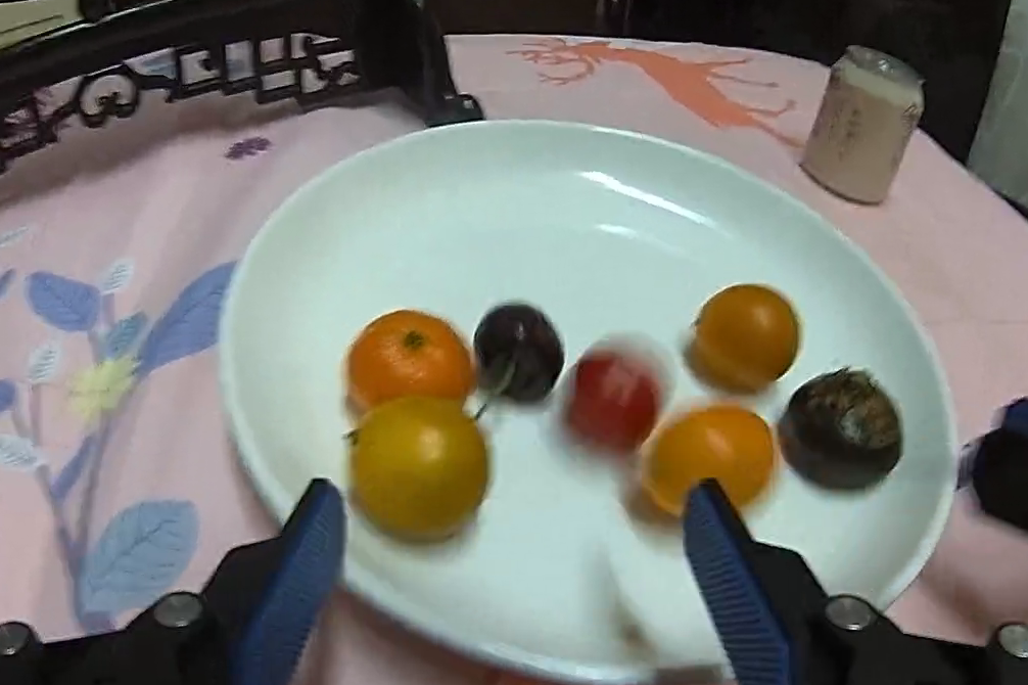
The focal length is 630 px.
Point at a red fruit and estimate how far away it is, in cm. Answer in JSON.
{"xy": [614, 398], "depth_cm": 17.3}
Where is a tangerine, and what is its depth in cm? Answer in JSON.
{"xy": [410, 357], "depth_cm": 17.5}
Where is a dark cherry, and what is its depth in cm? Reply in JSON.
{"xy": [517, 352], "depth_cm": 19.1}
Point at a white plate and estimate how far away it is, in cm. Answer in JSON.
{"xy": [594, 209], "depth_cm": 28.9}
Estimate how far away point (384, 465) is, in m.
0.144
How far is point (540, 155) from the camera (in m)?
0.293
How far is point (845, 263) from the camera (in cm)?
25.2
